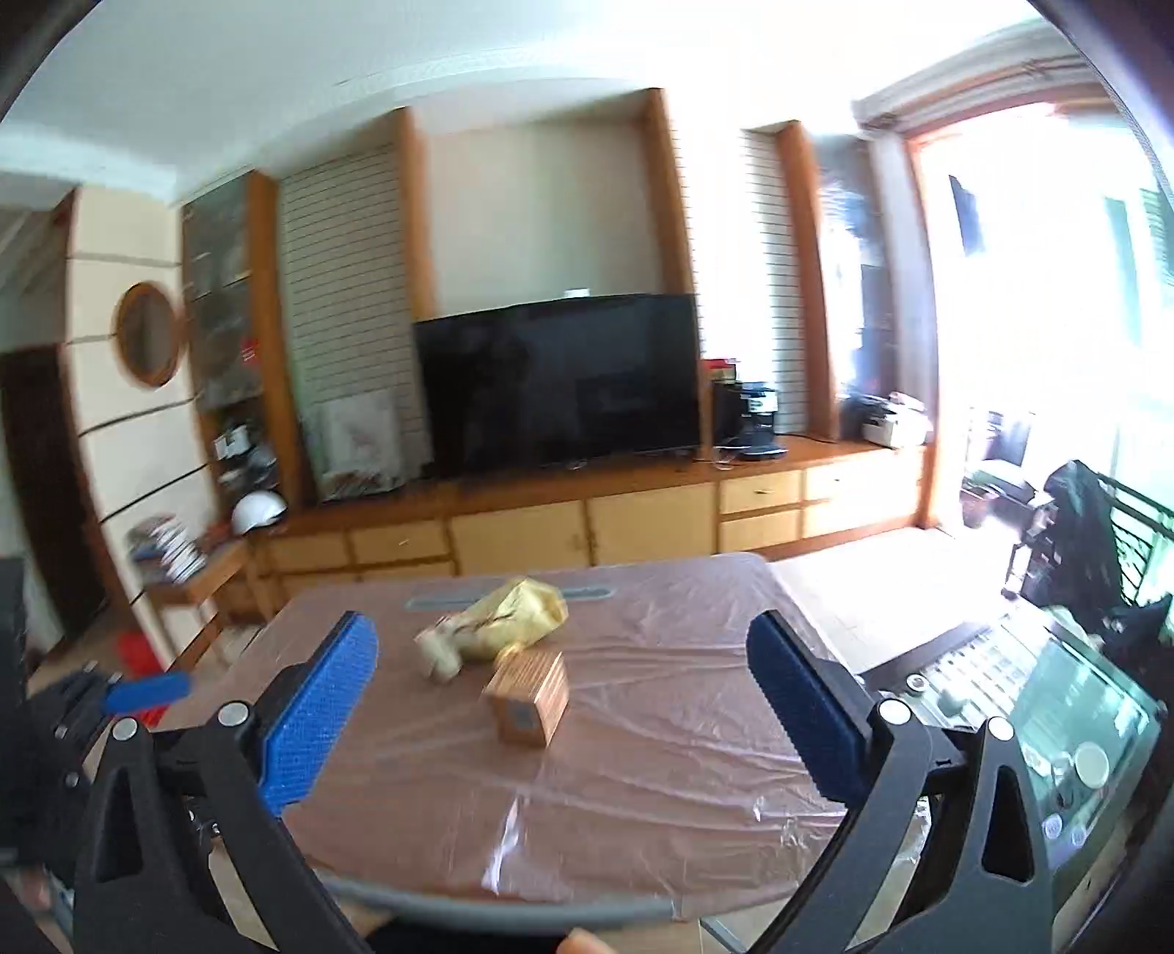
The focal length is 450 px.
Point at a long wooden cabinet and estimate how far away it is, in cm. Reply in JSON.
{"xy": [588, 529], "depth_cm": 187.1}
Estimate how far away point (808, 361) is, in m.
2.18
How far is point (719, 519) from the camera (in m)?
1.91
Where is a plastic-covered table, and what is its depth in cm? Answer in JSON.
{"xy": [646, 771], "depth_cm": 29.3}
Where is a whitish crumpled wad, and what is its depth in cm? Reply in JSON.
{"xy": [441, 655], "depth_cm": 40.5}
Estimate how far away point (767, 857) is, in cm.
20.1
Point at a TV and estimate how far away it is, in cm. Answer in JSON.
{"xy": [558, 382], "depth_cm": 187.1}
